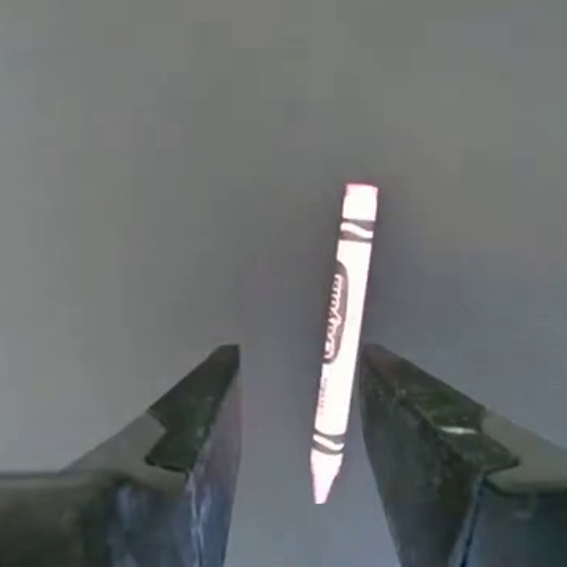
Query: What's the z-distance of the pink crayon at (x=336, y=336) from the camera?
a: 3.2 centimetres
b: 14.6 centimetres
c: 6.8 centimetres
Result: b: 14.6 centimetres
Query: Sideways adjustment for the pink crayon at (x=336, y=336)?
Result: 1.2 centimetres right
